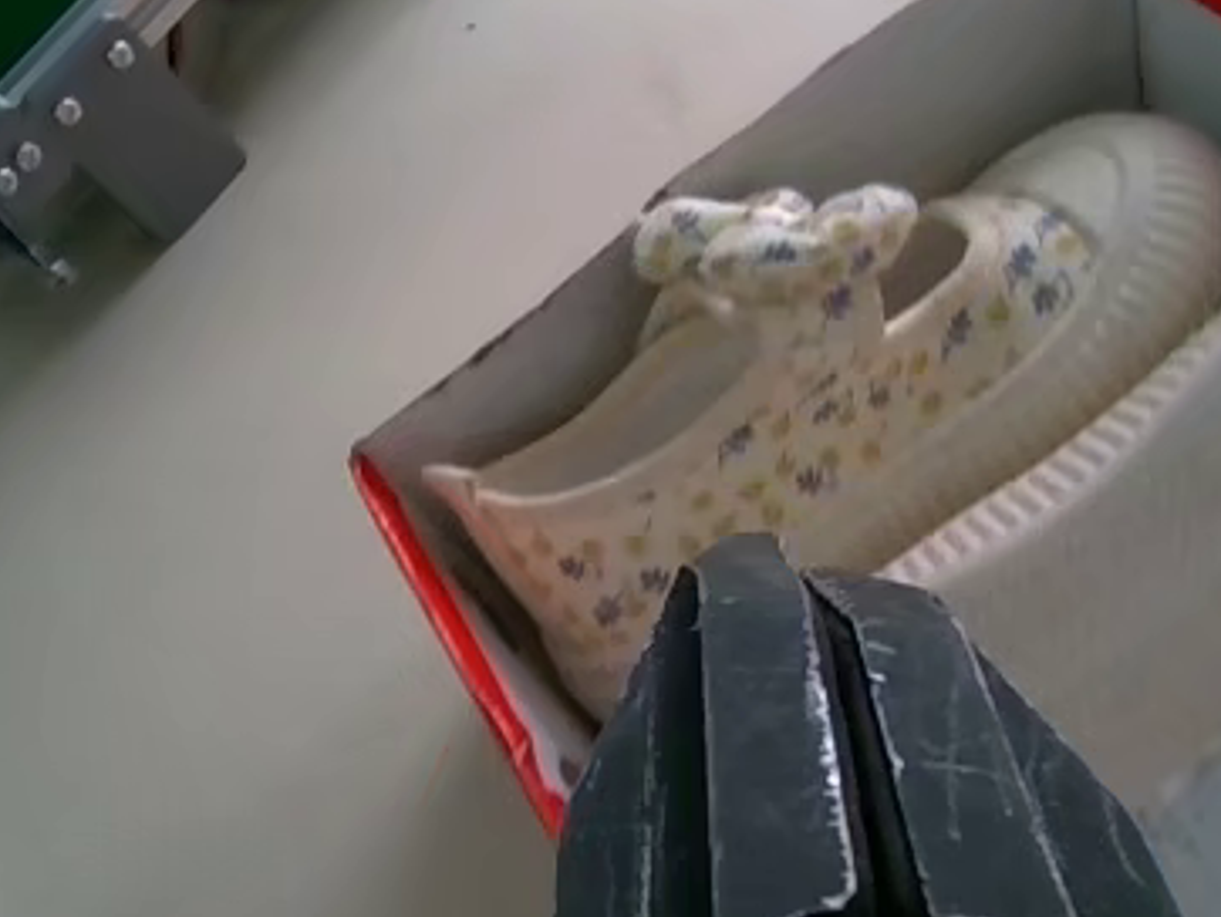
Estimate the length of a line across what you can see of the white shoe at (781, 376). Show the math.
Physical span ≈ 15.2 cm
Opposite edges: (498, 568), (1160, 121)
Span in pixels = √((1160 − 498)² + (568 − 121)²) = 799 px
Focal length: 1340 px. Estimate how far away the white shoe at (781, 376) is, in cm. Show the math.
Distance from the camera = focal length × physical span ÷ span in pixels = 1340 × 15.2 ÷ 799 = 25.5 cm
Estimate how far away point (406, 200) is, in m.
0.384
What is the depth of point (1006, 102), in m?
0.275
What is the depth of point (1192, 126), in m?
0.260
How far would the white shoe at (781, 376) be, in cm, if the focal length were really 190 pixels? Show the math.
Distance from the camera = focal length × physical span ÷ span in pixels = 190 × 15.2 ÷ 799 = 3.6 cm
